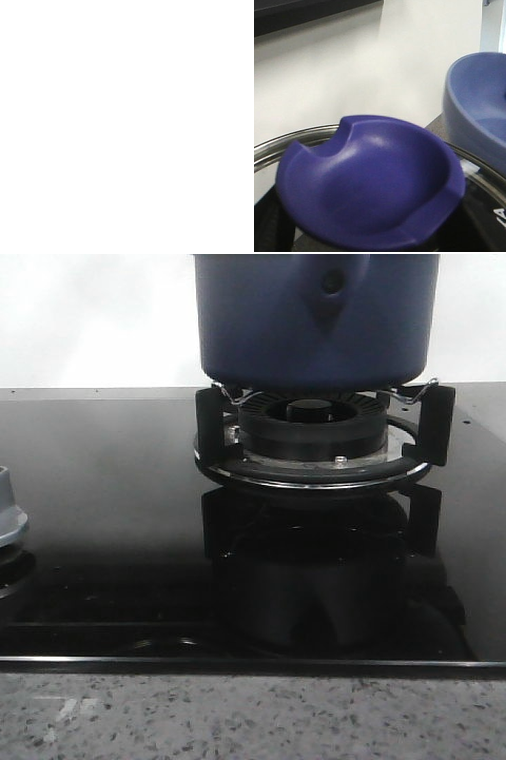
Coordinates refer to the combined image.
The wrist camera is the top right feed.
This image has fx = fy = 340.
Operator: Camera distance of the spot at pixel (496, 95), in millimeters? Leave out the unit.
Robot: 368
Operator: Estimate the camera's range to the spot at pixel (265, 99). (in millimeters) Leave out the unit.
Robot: 374
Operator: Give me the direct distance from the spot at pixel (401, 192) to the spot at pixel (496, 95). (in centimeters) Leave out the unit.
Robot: 29
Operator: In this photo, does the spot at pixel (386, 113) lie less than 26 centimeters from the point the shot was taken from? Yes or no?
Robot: no
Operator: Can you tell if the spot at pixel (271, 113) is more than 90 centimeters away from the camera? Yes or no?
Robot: no
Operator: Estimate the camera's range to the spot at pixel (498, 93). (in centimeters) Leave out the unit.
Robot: 37
